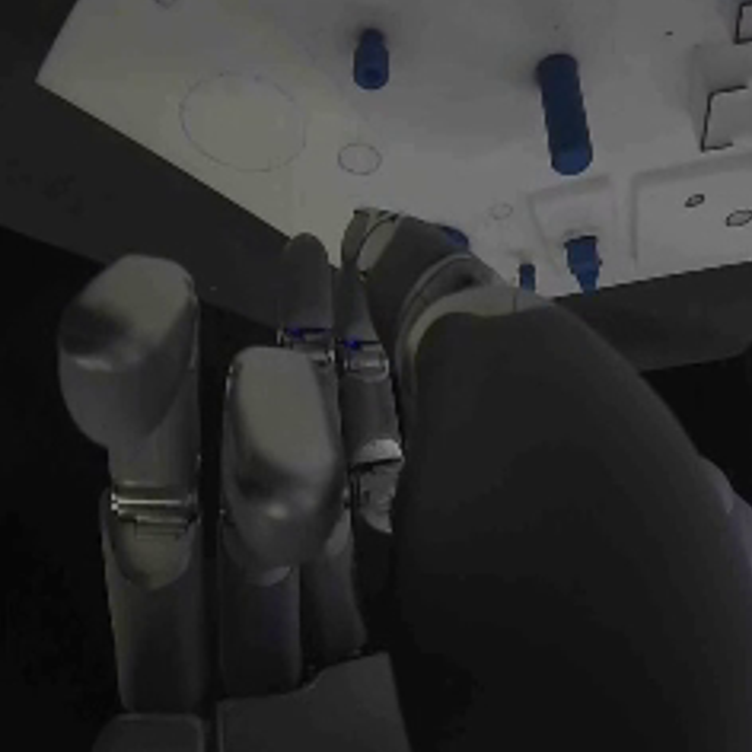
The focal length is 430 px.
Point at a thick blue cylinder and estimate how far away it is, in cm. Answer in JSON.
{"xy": [571, 151], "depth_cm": 14.0}
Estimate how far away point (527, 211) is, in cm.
26.8
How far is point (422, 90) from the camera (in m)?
0.159
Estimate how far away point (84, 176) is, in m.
0.188
